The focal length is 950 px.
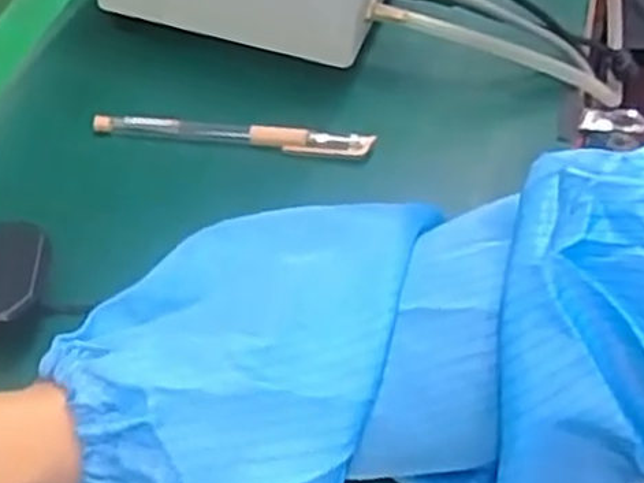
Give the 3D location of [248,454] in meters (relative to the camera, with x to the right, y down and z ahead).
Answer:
(-0.026, 0.072, 0.332)

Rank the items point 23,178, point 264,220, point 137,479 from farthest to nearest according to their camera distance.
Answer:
1. point 23,178
2. point 264,220
3. point 137,479

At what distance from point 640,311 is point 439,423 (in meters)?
0.082

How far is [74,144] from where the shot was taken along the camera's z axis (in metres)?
0.492

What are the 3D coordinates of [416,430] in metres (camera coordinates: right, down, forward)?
(0.034, 0.068, 0.363)

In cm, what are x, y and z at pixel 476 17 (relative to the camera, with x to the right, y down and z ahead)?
(8.6, -12.6, 52.8)

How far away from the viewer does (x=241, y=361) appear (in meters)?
0.334

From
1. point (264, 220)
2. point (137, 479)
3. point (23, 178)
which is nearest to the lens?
point (137, 479)

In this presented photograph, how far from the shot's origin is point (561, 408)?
1.121 feet

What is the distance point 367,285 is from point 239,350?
0.059 metres

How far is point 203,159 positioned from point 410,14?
0.139 metres

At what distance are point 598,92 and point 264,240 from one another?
0.824ft

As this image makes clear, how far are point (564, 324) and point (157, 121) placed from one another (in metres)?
0.250

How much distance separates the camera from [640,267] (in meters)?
0.339

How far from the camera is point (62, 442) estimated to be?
0.348 metres

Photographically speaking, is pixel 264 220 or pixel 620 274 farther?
pixel 264 220

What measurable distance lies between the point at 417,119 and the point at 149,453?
27.0 centimetres

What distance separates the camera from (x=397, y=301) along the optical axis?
360mm

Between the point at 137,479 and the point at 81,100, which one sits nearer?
the point at 137,479

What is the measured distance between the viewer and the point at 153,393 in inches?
12.78

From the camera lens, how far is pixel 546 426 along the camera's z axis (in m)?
0.343

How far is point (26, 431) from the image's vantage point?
0.346 metres
